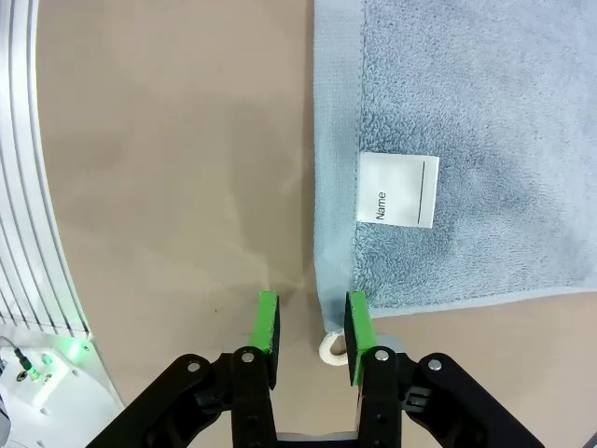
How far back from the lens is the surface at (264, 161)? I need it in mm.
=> 137 mm
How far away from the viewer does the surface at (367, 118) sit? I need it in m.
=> 0.129 m
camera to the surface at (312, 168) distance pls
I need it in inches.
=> 5.4 in
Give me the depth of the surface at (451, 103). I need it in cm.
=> 12.6 cm
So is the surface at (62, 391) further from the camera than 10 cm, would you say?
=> Yes
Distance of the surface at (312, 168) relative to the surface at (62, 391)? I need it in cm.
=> 42.7 cm
